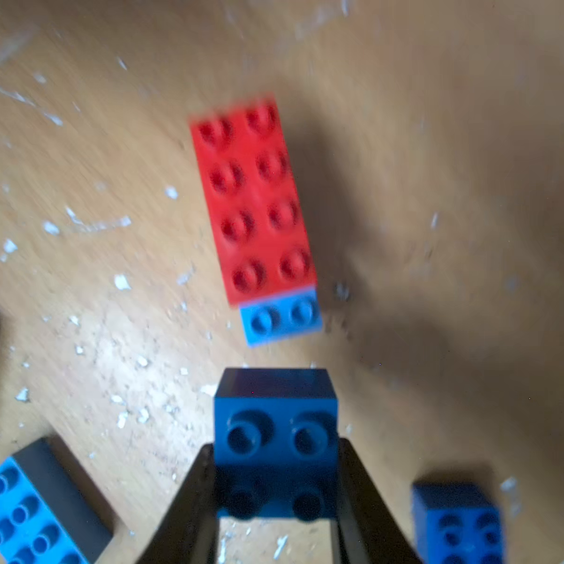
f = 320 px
Would a 1.3 centimeters slot accommodate the long red brick near <254, 201> widthwise?
Nope.
Guess how far the long red brick near <254, 201> is from the lens. (in centimetres)
10.8 centimeters.
The long red brick near <254, 201> — real length? (in centimetres)
6.2 centimeters.
Depth estimate for the light-blue rectangle, please. (in centimetres)
15.0 centimeters.
What's the range from the camera to the dark-blue square brick near <276, 430>? (in centimetres)
8.2 centimeters.
